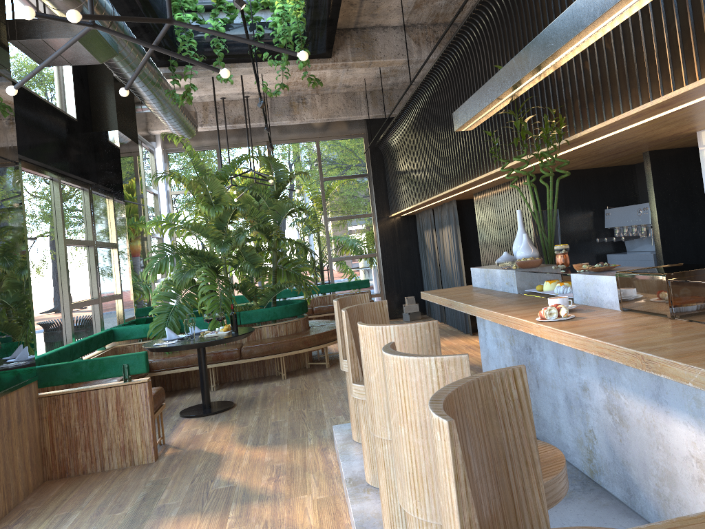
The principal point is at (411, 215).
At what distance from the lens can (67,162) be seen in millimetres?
6604

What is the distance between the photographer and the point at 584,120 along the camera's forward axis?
408 cm

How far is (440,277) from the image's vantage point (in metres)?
10.7

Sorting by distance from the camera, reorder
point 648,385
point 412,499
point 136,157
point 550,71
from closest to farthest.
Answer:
point 412,499, point 648,385, point 550,71, point 136,157

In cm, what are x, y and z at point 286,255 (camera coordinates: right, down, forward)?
(-247, 78, 1209)

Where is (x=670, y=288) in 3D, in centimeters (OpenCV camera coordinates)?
(98, 28, 231)

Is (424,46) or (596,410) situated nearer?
(596,410)

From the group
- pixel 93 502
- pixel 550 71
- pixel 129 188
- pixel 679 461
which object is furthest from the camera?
pixel 129 188

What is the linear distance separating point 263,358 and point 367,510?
14.6ft

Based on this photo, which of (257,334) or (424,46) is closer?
(257,334)

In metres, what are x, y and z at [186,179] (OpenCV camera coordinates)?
(-2.96, -0.48, 8.06)

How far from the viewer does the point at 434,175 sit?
8.33m

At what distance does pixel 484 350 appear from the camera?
4774 millimetres

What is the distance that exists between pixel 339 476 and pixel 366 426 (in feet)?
2.75

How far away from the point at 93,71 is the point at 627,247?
6693 mm

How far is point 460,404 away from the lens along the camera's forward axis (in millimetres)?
1350

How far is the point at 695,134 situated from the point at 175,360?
5.87 metres

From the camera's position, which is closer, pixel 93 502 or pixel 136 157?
pixel 93 502

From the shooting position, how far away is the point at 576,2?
2.78 m

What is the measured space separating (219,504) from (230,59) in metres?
5.65

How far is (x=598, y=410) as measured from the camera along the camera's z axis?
9.78ft

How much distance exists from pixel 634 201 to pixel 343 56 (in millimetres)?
4216

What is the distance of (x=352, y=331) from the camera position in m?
3.53
